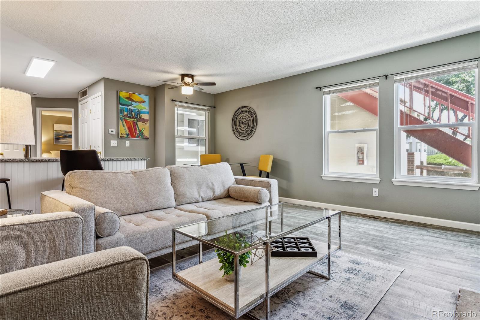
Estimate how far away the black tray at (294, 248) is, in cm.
191.0
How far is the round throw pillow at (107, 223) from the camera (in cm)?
175.0
